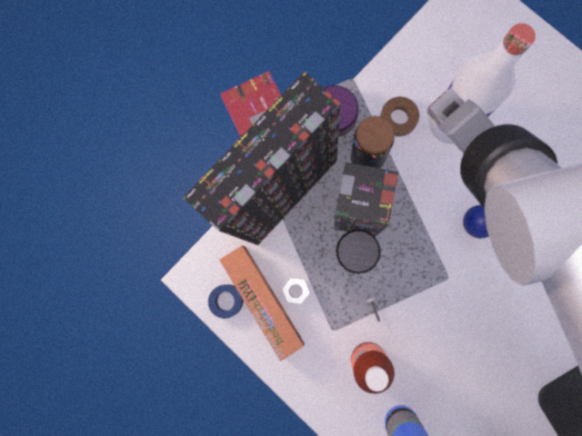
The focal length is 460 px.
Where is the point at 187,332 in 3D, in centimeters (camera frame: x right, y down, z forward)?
(-34.5, 38.6, 155.3)

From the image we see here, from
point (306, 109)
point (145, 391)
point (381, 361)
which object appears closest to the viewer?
point (306, 109)

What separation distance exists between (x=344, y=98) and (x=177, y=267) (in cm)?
40.9

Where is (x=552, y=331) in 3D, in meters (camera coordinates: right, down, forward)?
(0.436, 0.190, 0.734)

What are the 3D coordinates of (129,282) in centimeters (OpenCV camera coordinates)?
(-54.9, 21.8, 159.1)

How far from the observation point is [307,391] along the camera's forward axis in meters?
0.758

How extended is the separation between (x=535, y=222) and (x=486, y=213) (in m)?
0.069

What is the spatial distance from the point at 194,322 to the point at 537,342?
1112 mm

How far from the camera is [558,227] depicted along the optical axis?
0.288 meters

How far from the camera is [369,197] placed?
59.5 centimetres

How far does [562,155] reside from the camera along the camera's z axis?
767mm

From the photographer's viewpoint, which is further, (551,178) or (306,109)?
(306,109)

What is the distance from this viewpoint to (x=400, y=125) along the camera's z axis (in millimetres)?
779

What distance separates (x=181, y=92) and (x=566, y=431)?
149.3 cm

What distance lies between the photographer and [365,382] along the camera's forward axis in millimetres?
638

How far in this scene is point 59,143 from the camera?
1.673 meters

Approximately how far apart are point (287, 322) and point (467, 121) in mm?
456

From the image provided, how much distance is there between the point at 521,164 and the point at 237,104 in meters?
0.393

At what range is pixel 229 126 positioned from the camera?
1.627m

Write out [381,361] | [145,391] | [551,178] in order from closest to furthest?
[551,178]
[381,361]
[145,391]

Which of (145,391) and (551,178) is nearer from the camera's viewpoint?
(551,178)

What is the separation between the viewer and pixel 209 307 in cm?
77.0
